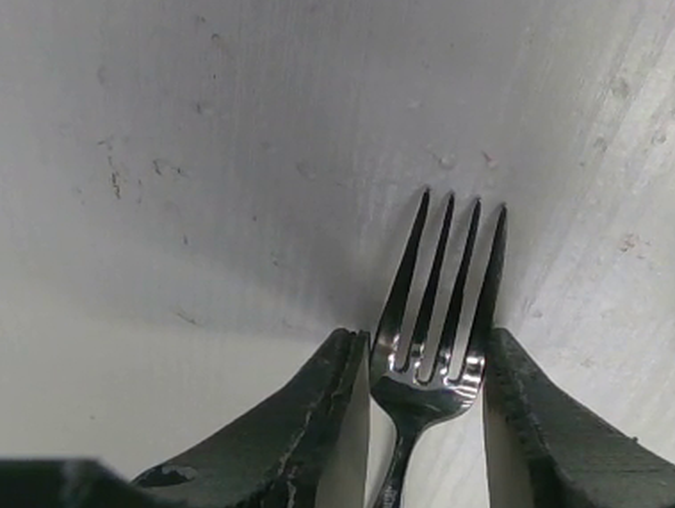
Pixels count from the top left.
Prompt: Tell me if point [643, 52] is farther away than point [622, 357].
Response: Nope

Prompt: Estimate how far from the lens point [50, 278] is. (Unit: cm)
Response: 16.0cm

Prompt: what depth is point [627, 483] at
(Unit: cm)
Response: 6.6cm

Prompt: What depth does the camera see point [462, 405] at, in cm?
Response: 15.5cm

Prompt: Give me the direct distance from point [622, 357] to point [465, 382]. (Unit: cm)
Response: 3.5cm

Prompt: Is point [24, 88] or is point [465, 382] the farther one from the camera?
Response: Point [465, 382]

